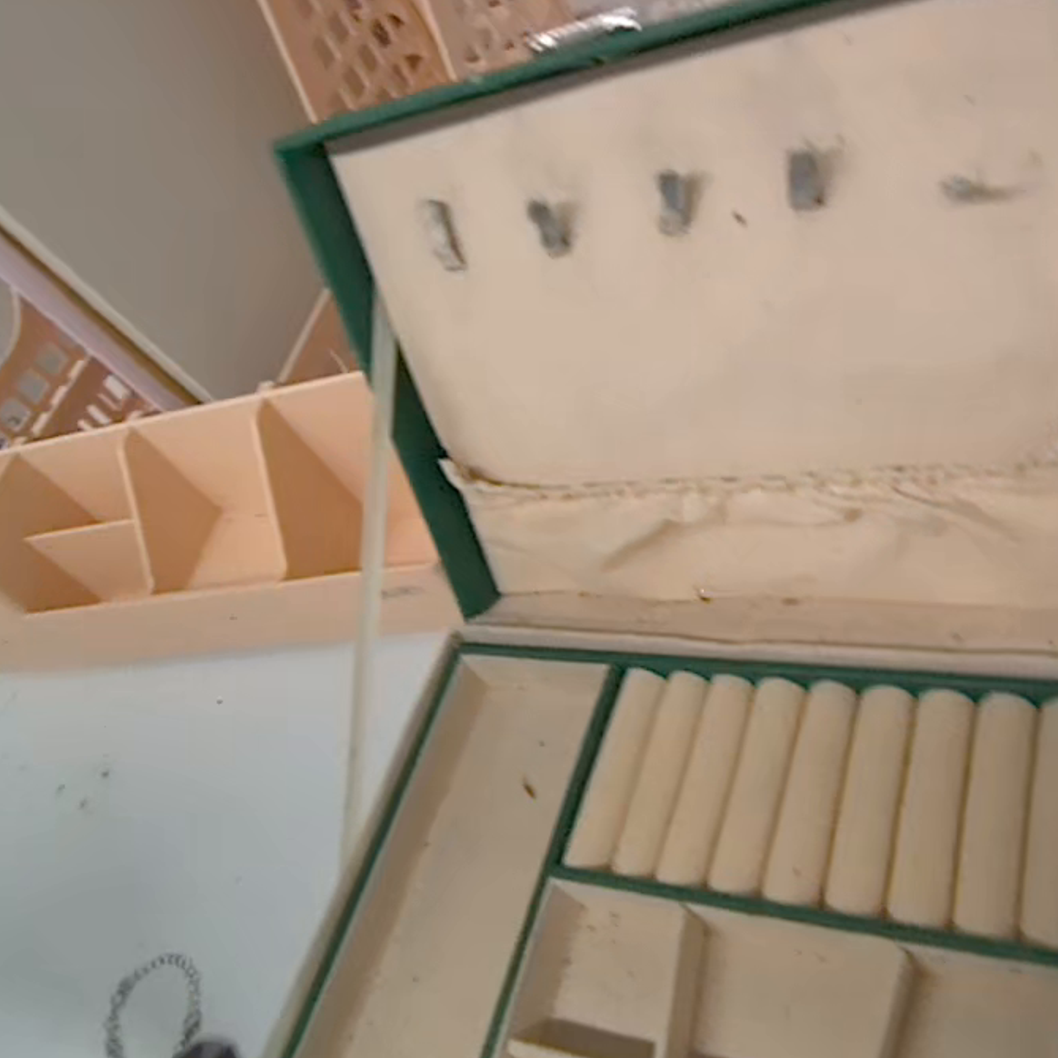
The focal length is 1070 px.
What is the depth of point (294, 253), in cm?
53.6
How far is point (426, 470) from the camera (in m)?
0.372
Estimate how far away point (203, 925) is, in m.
0.425
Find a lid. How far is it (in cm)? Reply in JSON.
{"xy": [718, 245], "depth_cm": 29.6}
